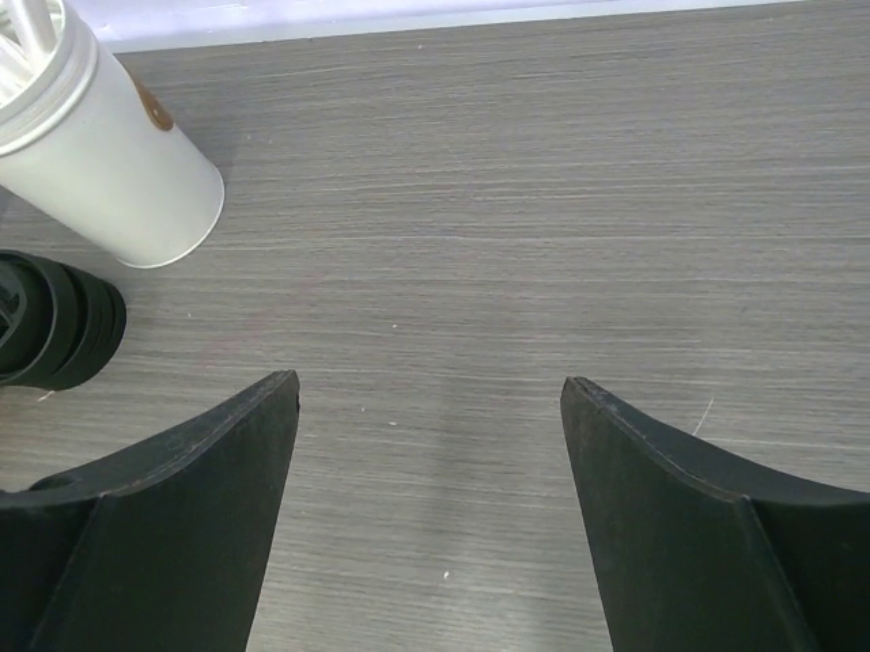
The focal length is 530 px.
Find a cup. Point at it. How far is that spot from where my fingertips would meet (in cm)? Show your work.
Where the fingertips would meet: pixel (427, 389), depth ≈ 14.9 cm
Cup: pixel (95, 152), depth ≈ 31.0 cm
Forward = object depth − fingertip depth = 31.0 − 14.9 = 16.1 cm
Right of the fingertips ≈ -19.8 cm
Down from the fingertips ≈ -12.0 cm
Distance = √(forward² + right² + down²) = √(16.1² + (-19.8)² + (-12.0)²) = 28.2 cm
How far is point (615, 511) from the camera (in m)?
0.107
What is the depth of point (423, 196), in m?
0.382
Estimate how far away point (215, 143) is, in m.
0.438
